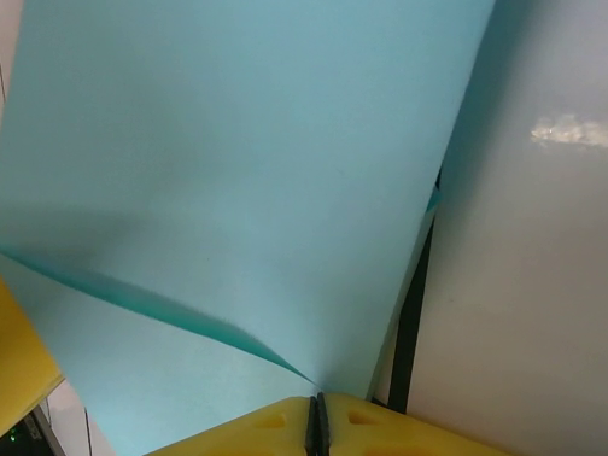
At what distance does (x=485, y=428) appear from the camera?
0.07 meters

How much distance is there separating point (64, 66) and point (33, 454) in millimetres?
396

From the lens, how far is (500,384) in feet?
0.22

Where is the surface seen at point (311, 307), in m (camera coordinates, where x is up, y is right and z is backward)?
(-0.014, 0.001, -0.086)

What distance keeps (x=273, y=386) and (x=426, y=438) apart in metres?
0.04

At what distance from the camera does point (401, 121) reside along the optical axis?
0.224 ft

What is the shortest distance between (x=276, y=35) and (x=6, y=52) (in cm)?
25.2

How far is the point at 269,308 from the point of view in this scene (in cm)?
9.1

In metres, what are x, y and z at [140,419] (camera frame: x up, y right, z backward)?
(-0.046, -0.039, -0.113)

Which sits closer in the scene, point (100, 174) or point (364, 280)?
point (364, 280)

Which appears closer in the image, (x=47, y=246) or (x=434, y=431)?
(x=434, y=431)

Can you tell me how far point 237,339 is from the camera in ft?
0.32

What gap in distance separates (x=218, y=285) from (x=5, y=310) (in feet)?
0.20

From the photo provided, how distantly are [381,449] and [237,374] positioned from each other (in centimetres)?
3.9

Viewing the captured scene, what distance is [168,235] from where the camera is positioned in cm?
9.8

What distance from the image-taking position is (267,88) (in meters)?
0.08

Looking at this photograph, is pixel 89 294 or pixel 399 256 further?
pixel 89 294

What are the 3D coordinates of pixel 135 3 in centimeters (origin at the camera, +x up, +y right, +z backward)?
(4.2, -3.1, -9.0)

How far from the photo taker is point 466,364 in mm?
71

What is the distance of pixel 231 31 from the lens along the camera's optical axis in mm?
81

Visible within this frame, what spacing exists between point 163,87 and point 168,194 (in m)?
0.02
